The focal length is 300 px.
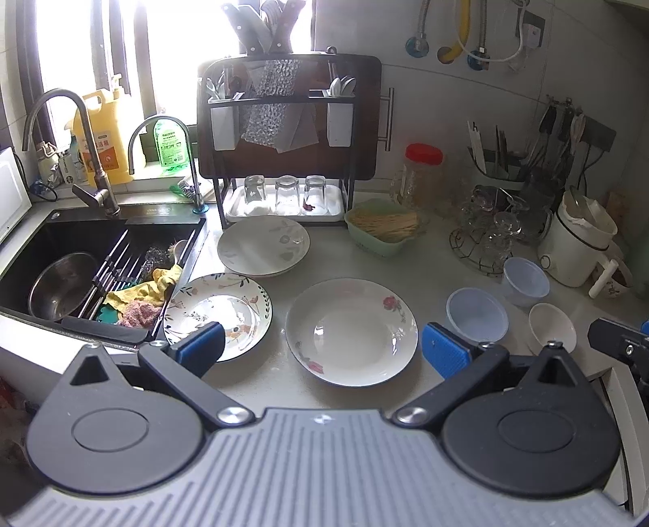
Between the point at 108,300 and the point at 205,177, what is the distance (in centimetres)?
39.2

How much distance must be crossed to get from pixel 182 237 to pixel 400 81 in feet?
2.192

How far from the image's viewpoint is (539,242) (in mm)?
667

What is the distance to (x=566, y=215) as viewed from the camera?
530mm

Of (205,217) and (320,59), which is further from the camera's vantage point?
(205,217)

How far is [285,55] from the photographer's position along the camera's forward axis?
458 millimetres

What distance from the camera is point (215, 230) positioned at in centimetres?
69.4

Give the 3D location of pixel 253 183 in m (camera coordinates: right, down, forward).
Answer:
(-0.163, -0.172, 0.690)

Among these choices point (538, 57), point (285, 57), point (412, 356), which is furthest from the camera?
point (538, 57)

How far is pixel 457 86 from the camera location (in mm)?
625

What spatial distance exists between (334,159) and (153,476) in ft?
2.206

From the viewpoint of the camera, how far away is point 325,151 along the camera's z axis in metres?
0.643

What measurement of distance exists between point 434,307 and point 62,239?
1.128 meters

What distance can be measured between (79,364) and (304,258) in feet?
1.837

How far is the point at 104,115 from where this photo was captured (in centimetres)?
63.0

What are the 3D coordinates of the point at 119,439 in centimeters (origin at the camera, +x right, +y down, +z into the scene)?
(-4.2, 3.8, 4.3)

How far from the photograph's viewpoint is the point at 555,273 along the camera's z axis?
59.1 centimetres

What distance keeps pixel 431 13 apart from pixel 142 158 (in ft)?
3.075

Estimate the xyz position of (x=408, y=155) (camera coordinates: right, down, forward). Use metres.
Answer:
(0.208, -0.248, 0.697)

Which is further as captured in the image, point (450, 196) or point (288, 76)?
point (450, 196)

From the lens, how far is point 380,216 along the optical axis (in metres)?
0.629

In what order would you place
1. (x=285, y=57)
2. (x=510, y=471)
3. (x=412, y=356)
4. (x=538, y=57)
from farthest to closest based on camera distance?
1. (x=538, y=57)
2. (x=285, y=57)
3. (x=412, y=356)
4. (x=510, y=471)
